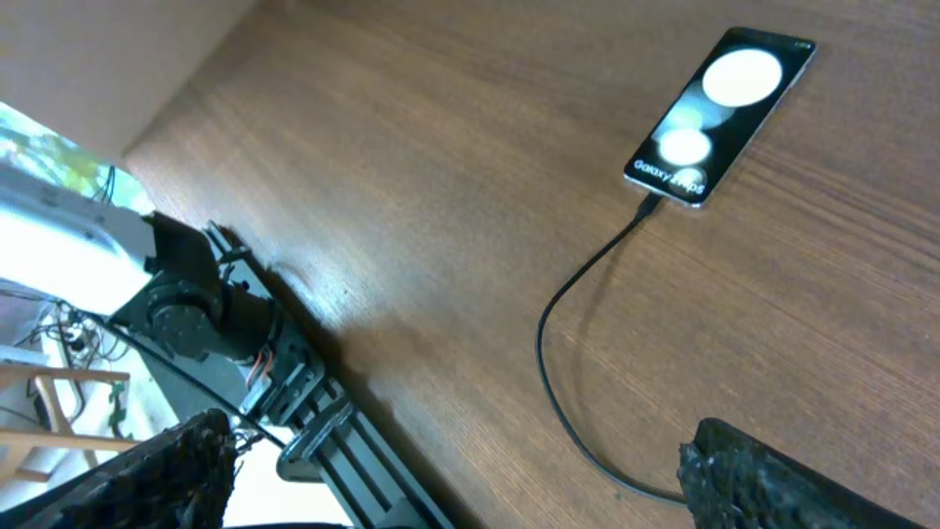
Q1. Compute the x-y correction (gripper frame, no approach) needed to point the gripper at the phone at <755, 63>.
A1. 9.4 inches right; 2.3 inches up

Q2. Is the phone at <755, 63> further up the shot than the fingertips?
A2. yes

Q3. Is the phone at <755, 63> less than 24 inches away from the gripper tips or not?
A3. yes

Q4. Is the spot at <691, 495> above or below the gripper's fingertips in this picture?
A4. below

